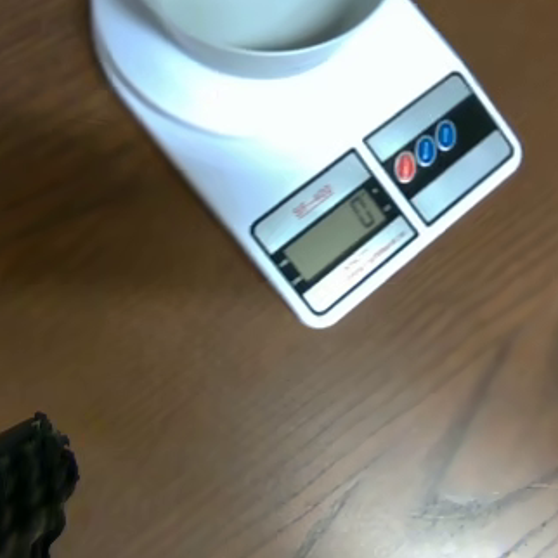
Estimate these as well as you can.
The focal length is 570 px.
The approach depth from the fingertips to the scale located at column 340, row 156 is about 20.2 cm.
